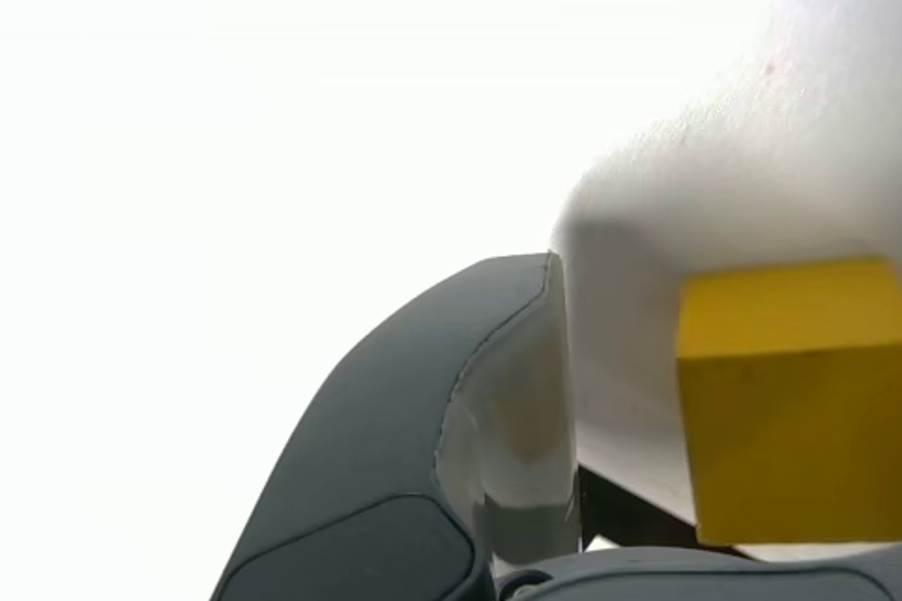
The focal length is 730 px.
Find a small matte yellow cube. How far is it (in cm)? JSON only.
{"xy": [807, 399], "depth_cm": 12.1}
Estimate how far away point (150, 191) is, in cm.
17.7
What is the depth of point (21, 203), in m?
0.19
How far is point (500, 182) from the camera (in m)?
0.16
